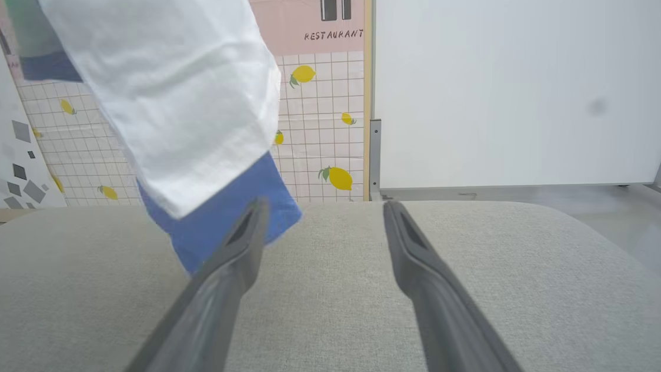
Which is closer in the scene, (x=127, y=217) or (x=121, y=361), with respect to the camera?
(x=121, y=361)

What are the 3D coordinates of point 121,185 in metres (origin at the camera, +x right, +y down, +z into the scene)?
(-0.820, -0.002, 1.094)

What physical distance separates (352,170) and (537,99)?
2.347 feet

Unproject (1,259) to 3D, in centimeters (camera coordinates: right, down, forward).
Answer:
(-49.1, 11.1, 39.1)

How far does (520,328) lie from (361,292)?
0.489 feet

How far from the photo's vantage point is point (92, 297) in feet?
1.043

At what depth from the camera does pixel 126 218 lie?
0.486 metres

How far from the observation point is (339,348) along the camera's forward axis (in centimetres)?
26.1

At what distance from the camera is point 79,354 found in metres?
0.257

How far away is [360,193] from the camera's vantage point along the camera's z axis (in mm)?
1051

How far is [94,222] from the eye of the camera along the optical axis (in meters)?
0.481

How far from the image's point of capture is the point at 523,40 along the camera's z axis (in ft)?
3.234

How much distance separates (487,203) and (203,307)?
0.544 m

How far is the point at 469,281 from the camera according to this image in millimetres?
329

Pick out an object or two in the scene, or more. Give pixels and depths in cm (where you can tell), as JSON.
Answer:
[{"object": "garment", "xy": [175, 88]}, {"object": "white board", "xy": [527, 76], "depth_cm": 103.0}]

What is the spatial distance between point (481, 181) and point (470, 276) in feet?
3.219

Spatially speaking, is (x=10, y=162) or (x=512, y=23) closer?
(x=512, y=23)

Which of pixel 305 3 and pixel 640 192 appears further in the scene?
pixel 640 192
